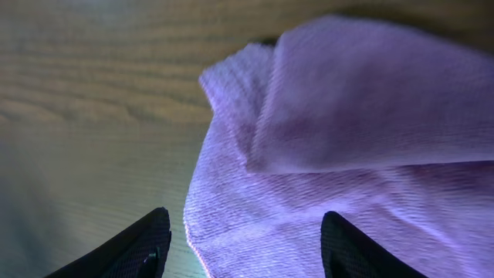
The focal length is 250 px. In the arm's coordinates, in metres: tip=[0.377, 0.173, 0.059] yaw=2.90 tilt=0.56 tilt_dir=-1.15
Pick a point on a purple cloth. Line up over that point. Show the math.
Purple cloth: pixel (350, 133)
Going straight down, the gripper lands at: (279, 197)
Offset right in the picture ≈ 0.039 m
Offset up in the picture ≈ 0.037 m
Picture right, in the arm's axes = (cos(yaw), sin(yaw)) = (cos(2.90), sin(2.90)) = (-0.971, 0.239)
Picture up, in the arm's axes = (-sin(yaw), cos(yaw)) = (-0.239, -0.971)
Move = offset right × picture right + offset up × picture up = 0.039 × (-0.971, 0.239) + 0.037 × (-0.239, -0.971) = (-0.047, -0.027) m
Goal = tip + move = (0.377, 0.173) + (-0.047, -0.027) = (0.330, 0.146) m
Length of the move = √((-0.047)² + (-0.027)²) = 0.054 m
Lined up to begin with (within 0.02 m)? 0.054 ≥ 0.02, so no
